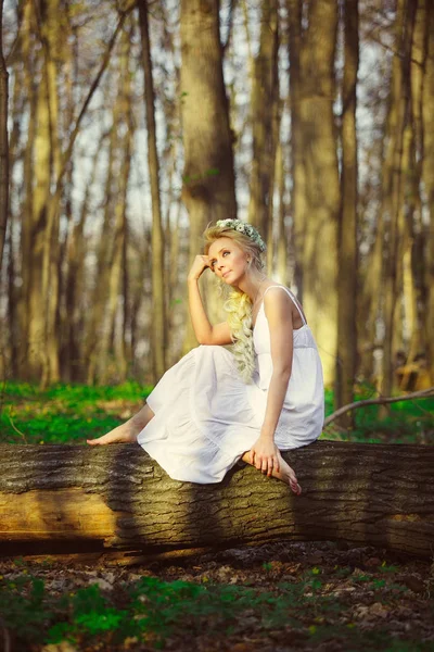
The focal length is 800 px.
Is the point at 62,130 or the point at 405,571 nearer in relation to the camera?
the point at 405,571

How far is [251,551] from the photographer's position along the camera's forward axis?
5.03 meters

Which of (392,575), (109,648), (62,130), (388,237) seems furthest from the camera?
(62,130)

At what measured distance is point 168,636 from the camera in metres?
3.34

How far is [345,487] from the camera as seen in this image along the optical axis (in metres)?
4.51

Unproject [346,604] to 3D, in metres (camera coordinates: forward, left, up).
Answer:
(3.85, -0.62, -1.34)

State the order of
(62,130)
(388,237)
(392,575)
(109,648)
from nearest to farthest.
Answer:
(109,648)
(392,575)
(388,237)
(62,130)

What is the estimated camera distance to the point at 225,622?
3562 millimetres

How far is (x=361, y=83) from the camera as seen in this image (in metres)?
19.2

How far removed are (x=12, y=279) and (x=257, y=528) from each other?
61.1 feet

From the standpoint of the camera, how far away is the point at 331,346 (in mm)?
13320

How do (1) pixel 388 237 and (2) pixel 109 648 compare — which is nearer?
(2) pixel 109 648

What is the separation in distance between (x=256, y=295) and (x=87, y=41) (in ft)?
50.1

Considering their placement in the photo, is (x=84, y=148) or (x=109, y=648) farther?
(x=84, y=148)

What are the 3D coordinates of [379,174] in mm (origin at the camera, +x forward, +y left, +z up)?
(23469, -4759, 4441)

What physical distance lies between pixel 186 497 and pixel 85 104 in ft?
21.3

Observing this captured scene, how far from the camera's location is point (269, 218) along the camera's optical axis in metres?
12.7

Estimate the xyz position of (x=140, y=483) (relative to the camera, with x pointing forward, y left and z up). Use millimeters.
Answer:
(4500, 430, -882)

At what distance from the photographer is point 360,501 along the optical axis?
4.49 m

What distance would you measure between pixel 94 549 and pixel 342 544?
1.56 m

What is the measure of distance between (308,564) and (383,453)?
2.62ft

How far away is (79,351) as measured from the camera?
88.1 feet

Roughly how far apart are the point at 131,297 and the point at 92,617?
101 ft
